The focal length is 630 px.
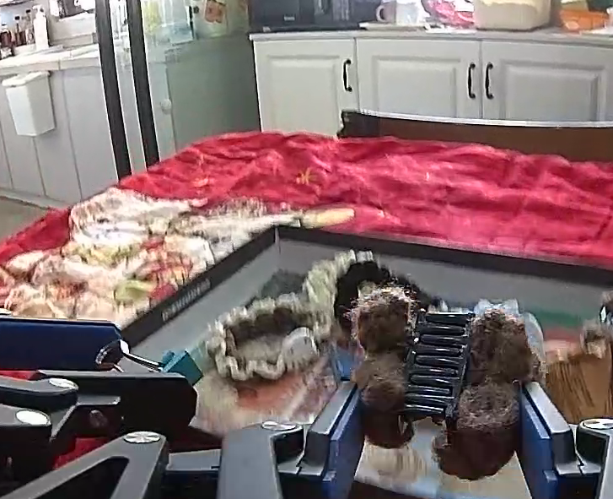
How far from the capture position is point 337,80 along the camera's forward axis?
2.118 metres

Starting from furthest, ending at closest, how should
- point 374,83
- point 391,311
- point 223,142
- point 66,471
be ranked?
point 374,83 > point 223,142 > point 391,311 > point 66,471

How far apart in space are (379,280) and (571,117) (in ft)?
5.157

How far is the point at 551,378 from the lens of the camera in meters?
0.274

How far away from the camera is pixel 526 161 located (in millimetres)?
634

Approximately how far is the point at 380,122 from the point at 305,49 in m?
1.331

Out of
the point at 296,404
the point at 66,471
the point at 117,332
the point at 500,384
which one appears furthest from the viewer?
the point at 296,404

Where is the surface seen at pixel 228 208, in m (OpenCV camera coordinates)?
(-0.079, -0.040, 0.630)

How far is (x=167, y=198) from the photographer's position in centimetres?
68.4

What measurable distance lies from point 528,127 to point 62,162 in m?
2.613

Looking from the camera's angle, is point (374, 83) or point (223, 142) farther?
point (374, 83)

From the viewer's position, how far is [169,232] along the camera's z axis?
0.594 meters

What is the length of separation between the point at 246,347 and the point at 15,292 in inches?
10.04

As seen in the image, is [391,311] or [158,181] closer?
[391,311]

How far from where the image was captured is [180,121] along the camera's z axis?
221.9 cm

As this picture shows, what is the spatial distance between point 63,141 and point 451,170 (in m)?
2.637

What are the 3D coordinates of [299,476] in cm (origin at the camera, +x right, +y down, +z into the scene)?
(-0.2, 3.5, 9.4)

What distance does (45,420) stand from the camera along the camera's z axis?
135mm

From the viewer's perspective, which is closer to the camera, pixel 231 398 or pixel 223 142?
pixel 231 398

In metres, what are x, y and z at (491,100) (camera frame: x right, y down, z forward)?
(0.556, -0.462, 1.833)

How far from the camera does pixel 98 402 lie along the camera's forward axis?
0.165m

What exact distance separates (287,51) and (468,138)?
1.460m

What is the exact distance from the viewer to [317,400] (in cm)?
33.1
